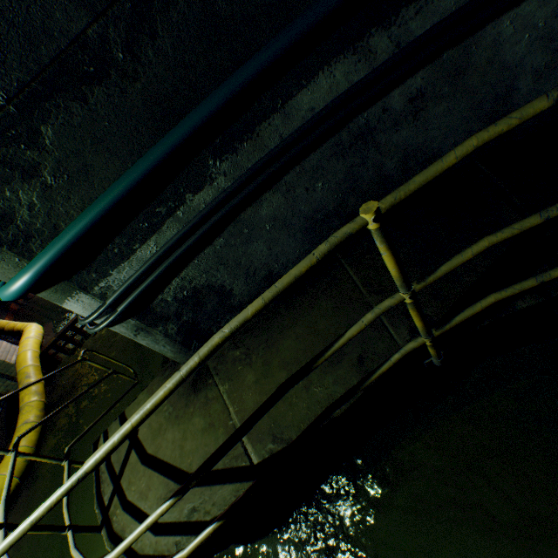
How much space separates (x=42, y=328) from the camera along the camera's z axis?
24.5 feet

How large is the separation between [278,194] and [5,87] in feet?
5.49

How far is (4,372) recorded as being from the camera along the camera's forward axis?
6.29 m

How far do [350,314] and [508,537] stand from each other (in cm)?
171

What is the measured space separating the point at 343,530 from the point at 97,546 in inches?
130

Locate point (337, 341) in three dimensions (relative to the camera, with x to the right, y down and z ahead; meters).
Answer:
(0.28, 0.30, 1.32)

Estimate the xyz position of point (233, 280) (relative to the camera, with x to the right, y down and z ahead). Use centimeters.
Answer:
(-43, 1, 260)

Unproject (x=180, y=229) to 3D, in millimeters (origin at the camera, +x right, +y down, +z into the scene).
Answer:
(-744, -373, 2115)

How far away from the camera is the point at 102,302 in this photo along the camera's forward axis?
2129 millimetres

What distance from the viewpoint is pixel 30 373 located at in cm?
595

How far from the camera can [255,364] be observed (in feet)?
8.21

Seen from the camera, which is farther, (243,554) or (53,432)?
(53,432)

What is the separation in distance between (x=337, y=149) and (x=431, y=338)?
1.60m

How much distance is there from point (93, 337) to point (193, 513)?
263 inches

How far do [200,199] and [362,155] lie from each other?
138cm

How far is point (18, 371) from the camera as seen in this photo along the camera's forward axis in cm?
599

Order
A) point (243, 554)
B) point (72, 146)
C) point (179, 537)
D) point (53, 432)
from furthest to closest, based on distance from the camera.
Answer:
point (53, 432)
point (243, 554)
point (179, 537)
point (72, 146)

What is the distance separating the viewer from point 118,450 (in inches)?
111

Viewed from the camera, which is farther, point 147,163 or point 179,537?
point 179,537

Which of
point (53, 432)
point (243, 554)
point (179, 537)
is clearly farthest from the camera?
point (53, 432)

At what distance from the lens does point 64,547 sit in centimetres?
369

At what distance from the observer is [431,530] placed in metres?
2.00

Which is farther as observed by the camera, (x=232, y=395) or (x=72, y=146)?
(x=232, y=395)
